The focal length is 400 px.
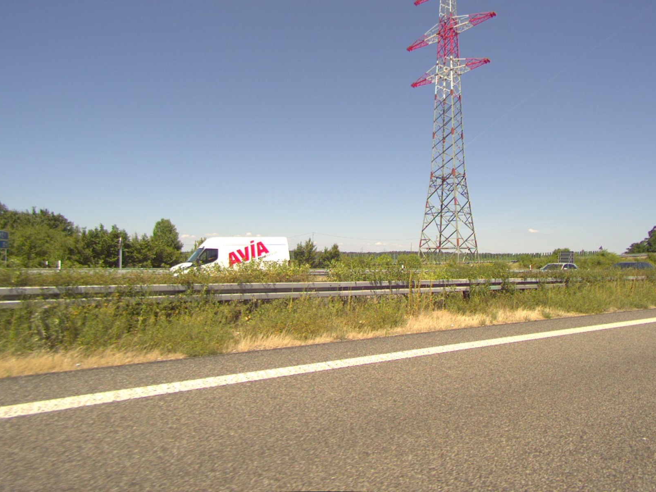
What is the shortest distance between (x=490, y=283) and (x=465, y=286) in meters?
1.08

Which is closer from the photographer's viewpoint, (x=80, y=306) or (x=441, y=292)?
(x=80, y=306)

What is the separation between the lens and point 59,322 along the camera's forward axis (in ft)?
18.5

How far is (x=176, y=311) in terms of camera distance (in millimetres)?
6800

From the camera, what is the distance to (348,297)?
9.26m

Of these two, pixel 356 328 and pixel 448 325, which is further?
pixel 448 325

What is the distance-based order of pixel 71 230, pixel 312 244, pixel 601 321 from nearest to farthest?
pixel 601 321 → pixel 312 244 → pixel 71 230

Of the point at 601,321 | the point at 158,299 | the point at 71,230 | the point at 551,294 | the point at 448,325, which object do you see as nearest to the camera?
the point at 158,299

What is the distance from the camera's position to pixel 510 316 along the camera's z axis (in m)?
9.21

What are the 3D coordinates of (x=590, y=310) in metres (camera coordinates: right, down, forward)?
(6.69, 1.59, 10.30)

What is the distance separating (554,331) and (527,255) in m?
69.0

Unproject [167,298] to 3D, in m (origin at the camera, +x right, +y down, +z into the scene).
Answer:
(-2.73, 0.85, 6.87)

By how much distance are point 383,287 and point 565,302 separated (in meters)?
5.33

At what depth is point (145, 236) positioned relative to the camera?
4152cm

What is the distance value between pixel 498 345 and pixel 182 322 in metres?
4.98

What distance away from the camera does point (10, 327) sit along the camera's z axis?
5.84m

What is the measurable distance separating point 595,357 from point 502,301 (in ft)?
16.8

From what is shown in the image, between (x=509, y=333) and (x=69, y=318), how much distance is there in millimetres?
7161

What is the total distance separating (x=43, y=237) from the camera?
40006 mm

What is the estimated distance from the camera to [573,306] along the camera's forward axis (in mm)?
10698

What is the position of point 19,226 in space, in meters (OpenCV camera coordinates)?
(-28.59, -1.69, 37.33)

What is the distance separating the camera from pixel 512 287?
38.8 ft

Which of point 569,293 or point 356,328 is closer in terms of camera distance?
point 356,328
